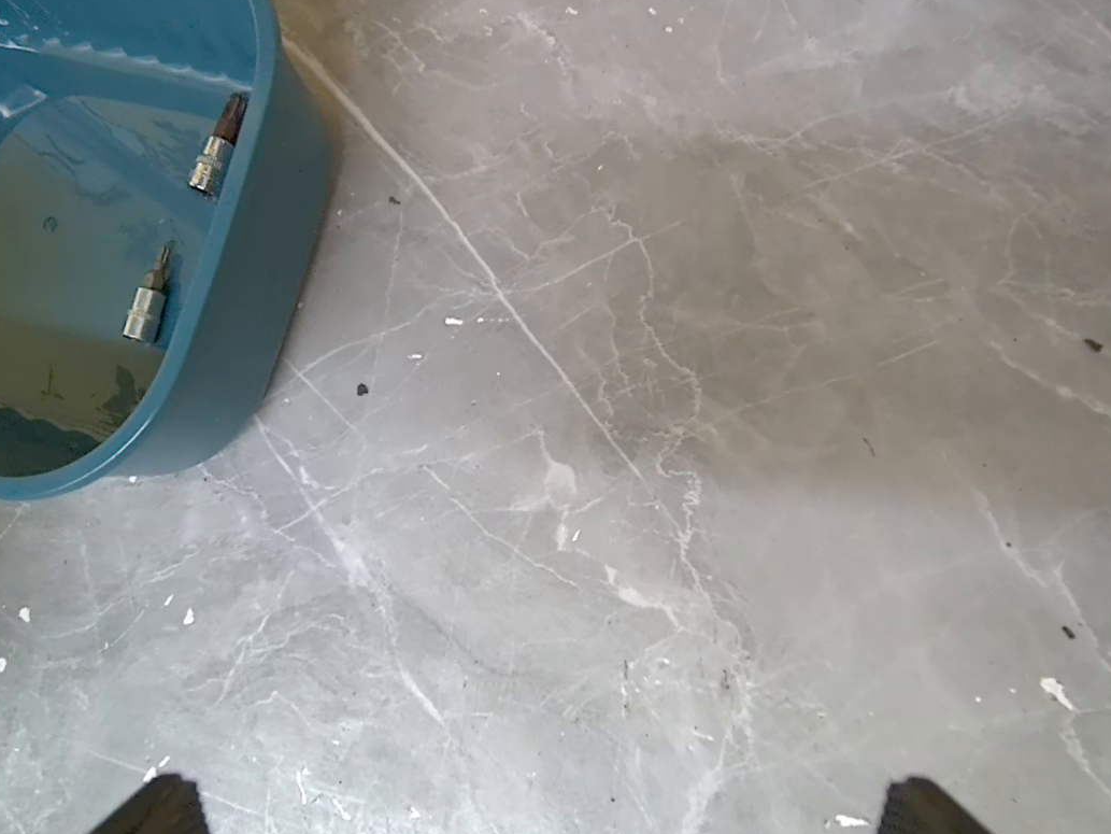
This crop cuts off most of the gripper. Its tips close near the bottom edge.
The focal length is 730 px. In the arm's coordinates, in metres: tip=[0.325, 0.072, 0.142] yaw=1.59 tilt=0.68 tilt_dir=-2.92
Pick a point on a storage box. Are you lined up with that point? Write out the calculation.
Storage box: at (243, 380)
Where the gripper would land if it went straight down: (598, 663)
Gap right in the picture ≈ -0.110 m
Gap up in the picture ≈ 0.081 m
Picture right, in the arm's axes = (cos(yaw), sin(yaw)) = (cos(1.59), sin(1.59)) = (-0.019, 1.000)
Picture up, in the arm's axes = (-sin(yaw), cos(yaw)) = (-1.000, -0.019)
Move = gap right · picture right + gap up · picture up = -0.110 · (-0.019, 1.000) + 0.081 · (-1.000, -0.019) = (-0.079, -0.112) m
Target = tip + move = (0.325, 0.072) + (-0.079, -0.112) = (0.246, -0.040) m
Distance to move = √((-0.079)² + (-0.112)²) = 0.137 m
Lined up (within 0.02 m)? 0.137 ≥ 0.02, so no
